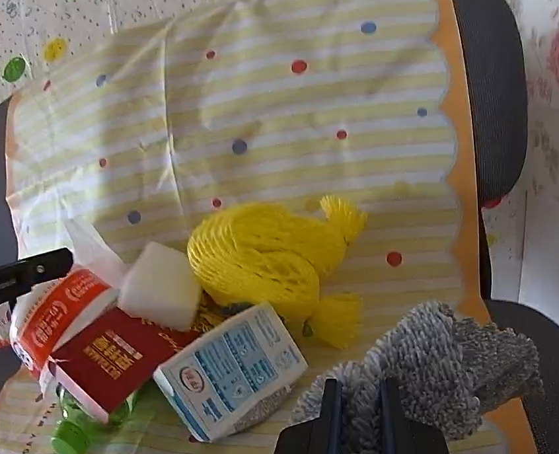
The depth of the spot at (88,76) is 42.0 centimeters.
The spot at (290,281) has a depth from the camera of 31.7 centimeters.
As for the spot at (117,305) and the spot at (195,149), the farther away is the spot at (195,149).
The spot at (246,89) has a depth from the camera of 39.5 centimeters.
